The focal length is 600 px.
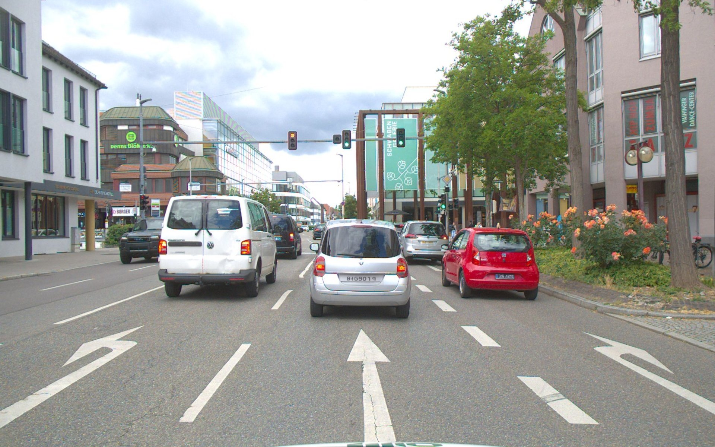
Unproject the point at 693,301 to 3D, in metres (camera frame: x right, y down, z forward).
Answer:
(5.64, 1.32, 10.27)

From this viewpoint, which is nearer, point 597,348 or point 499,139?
point 597,348

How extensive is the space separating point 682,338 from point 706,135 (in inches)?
835

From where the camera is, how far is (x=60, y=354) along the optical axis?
22.6 feet

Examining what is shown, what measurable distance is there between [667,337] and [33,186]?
26.8 metres

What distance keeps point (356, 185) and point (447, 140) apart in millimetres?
53434

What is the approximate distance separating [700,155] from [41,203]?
33.1 metres

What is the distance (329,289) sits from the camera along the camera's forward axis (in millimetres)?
9250

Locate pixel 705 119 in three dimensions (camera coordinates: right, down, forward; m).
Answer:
(14.92, -4.18, 26.21)

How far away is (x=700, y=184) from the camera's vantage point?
2635 cm

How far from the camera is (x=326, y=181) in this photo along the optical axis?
6466 cm

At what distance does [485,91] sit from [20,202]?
2342 cm

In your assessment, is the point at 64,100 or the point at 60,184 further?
the point at 64,100

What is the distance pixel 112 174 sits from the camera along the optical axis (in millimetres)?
71886

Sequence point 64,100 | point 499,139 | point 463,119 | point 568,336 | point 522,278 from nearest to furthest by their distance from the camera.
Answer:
point 568,336 < point 522,278 < point 499,139 < point 463,119 < point 64,100

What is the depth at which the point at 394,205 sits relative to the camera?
7961 centimetres

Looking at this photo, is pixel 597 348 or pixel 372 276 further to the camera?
pixel 372 276

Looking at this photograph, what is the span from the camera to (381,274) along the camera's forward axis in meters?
9.28

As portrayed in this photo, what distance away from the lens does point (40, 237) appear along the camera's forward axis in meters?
32.4

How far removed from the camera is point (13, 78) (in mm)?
24968

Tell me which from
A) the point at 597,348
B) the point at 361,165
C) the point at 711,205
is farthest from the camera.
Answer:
the point at 361,165

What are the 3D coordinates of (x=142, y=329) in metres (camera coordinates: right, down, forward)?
(-3.16, 1.49, 8.58)

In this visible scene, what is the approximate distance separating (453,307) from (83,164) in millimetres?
33189
